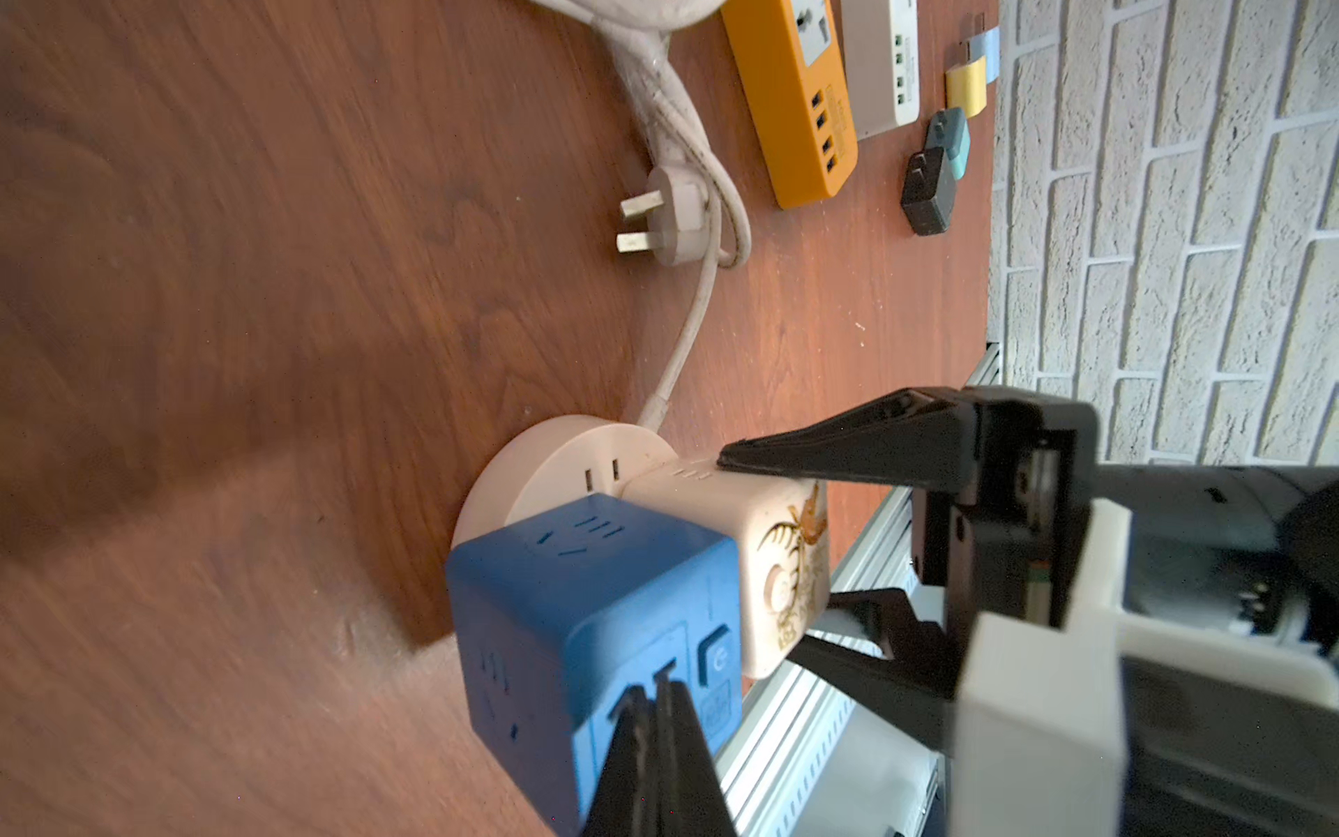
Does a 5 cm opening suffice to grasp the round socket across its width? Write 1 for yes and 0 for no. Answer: 1
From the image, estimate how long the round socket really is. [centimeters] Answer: ~7.1 cm
